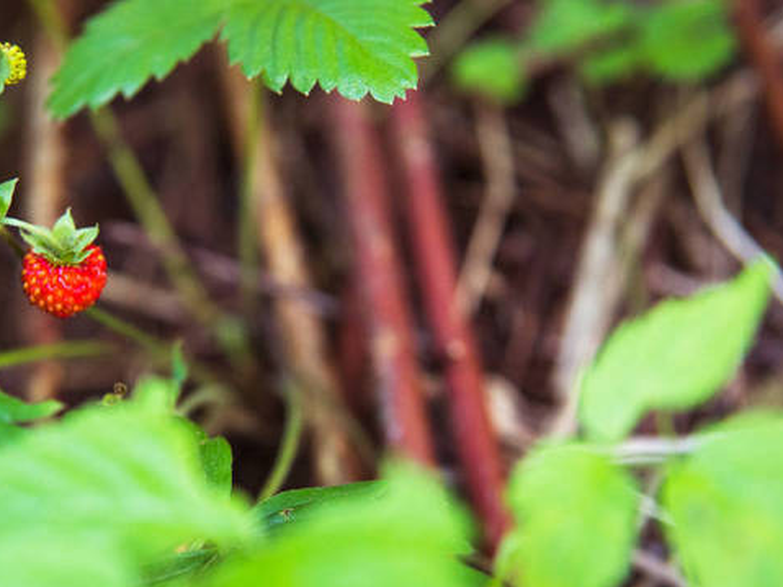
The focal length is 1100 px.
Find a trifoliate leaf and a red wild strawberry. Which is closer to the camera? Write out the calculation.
Trifoliate leaf: pixel (568, 538), depth ≈ 12.3 cm
Red wild strawberry: pixel (64, 282), depth ≈ 15.0 cm
Compare the depths: 12.3 < 15.0
Closer to the camera: trifoliate leaf
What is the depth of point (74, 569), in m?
0.107
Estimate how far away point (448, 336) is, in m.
0.214
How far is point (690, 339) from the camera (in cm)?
13.9
